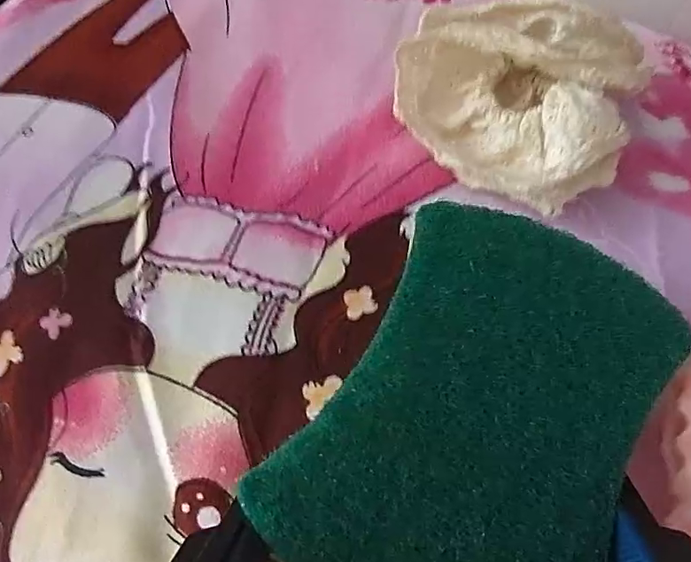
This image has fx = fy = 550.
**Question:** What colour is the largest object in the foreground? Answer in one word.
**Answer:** Green

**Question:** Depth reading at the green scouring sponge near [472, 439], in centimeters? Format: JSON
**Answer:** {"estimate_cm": 9.9}

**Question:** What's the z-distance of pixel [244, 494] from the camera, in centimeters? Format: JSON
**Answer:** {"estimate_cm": 9.5}

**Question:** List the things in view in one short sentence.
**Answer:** There is a green scouring pad, a crinkled cream object, a cartoon-print cloth and some dark parts at the bottom edge.

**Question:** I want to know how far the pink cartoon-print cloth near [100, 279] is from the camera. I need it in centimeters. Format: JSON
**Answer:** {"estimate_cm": 16.6}

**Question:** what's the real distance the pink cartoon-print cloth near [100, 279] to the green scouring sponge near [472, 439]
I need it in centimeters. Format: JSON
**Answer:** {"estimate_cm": 12.8}

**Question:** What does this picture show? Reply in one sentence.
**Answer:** A green scouring pad and a crinkled cream-coloured object are seen over a pink cloth printed with a cartoon girl, with dark parts at the bottom edge.

